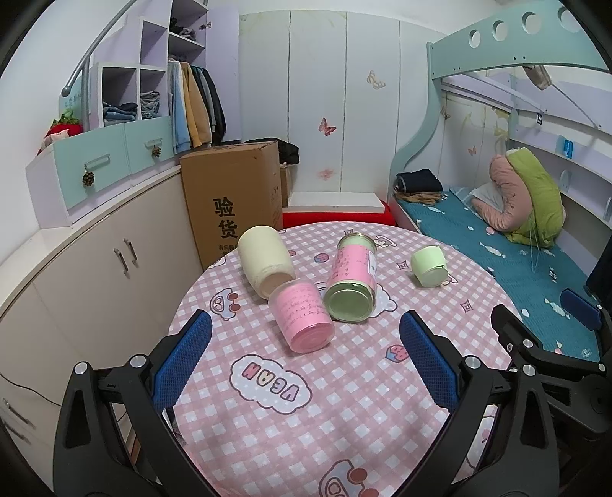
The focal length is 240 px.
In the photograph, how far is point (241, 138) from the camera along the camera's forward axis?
151.0cm

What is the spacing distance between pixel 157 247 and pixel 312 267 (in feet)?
2.633

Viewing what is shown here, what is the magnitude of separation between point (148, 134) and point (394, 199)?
5.193 feet

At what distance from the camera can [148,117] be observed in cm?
83.5

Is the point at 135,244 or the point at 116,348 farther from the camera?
the point at 135,244

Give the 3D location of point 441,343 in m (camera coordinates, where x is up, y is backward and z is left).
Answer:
(-0.039, -0.076, -0.054)

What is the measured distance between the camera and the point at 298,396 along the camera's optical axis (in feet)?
0.690

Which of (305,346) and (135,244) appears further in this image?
(135,244)

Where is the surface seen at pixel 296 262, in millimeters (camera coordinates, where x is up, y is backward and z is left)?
(-29, -426, 17)

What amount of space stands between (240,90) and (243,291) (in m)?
1.586

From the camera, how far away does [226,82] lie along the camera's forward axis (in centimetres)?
126.0

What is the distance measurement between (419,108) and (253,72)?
4.006 feet

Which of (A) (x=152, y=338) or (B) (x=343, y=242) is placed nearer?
(B) (x=343, y=242)

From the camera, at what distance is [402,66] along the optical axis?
119.9 cm

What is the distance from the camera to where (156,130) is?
2.851ft

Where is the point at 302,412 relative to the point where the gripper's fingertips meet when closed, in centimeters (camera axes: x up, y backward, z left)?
(-13.3, -6.4, 0.3)

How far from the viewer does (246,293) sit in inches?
13.93

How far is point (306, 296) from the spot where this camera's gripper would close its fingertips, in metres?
0.137

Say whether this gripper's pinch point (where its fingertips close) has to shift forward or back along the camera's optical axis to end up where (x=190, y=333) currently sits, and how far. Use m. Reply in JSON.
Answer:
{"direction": "back", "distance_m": 0.044}

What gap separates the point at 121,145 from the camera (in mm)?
666

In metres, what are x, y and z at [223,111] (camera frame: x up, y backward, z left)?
(0.936, -1.366, 0.573)

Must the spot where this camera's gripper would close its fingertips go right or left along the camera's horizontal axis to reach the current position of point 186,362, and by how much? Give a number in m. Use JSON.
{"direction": "left", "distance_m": 0.049}

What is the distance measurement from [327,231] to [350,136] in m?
1.273

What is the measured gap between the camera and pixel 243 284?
374 mm

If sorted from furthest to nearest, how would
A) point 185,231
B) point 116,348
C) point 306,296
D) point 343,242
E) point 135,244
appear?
point 185,231 > point 135,244 > point 116,348 > point 343,242 > point 306,296

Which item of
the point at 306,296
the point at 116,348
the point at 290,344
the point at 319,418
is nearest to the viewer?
the point at 319,418

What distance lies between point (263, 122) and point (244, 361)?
161.6cm
